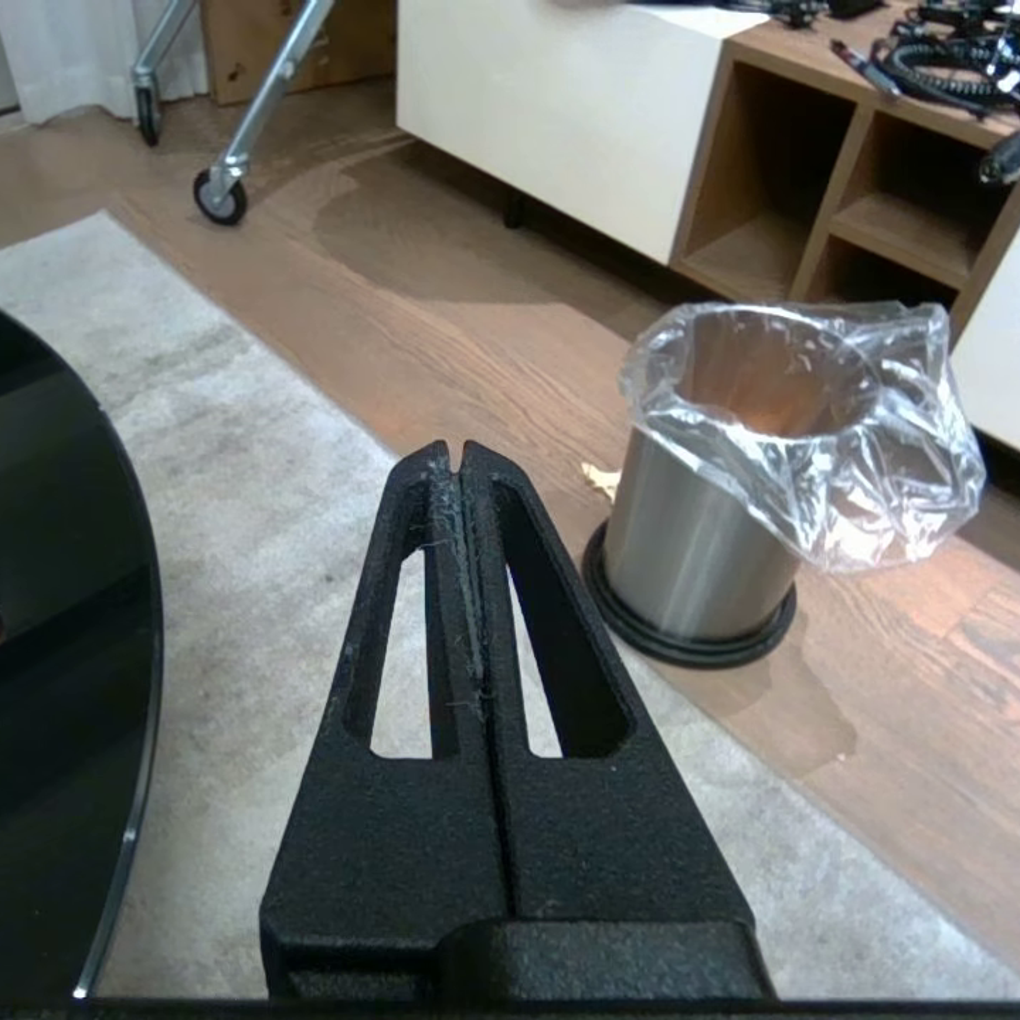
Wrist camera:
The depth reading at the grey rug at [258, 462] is 1.194 m.
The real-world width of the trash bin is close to 0.311 m.
